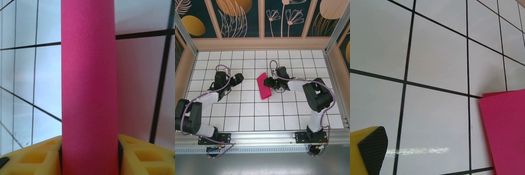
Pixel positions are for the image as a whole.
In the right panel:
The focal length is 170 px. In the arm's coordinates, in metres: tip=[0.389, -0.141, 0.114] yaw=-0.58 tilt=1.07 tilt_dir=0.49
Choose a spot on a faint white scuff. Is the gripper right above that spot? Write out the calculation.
Faint white scuff: pixel (417, 151)
Going straight down, the gripper lands at: (388, 139)
Error right in the picture ~ 0.033 m
Error up in the picture ~ -0.010 m
Picture right, in the arm's axes = (cos(yaw), sin(yaw)) = (cos(-0.58), sin(-0.58)) = (0.836, -0.548)
Picture up, in the arm's axes = (-sin(yaw), cos(yaw)) = (0.548, 0.836)
Move = error right * picture right + error up * picture up = 0.033 * (0.836, -0.548) + (-0.010) * (0.548, 0.836) = (0.022, -0.026) m
Goal = tip + move = (0.389, -0.141) + (0.022, -0.026) = (0.411, -0.167) m
Distance to move = sqrt(0.022**2 + (-0.026)**2) = 0.034 m
Lined up (within 0.02 m)? 0.034 >= 0.02, so no
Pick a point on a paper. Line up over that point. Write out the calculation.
Paper: pixel (512, 127)
Going straight down, the gripper lands at: (388, 139)
Error right in the picture ~ 0.166 m
Error up in the picture ~ 0.020 m
Picture right, in the arm's axes = (cos(yaw), sin(yaw)) = (cos(-0.58), sin(-0.58)) = (0.836, -0.548)
Picture up, in the arm's axes = (-sin(yaw), cos(yaw)) = (0.548, 0.836)
Move = error right * picture right + error up * picture up = 0.166 * (0.836, -0.548) + 0.020 * (0.548, 0.836) = (0.150, -0.074) m
Goal = tip + move = (0.389, -0.141) + (0.150, -0.074) = (0.539, -0.215) m
Distance to move = sqrt(0.150**2 + (-0.074)**2) = 0.167 m
Lined up before the move (within 0.02 m)? 0.167 >= 0.02, so no
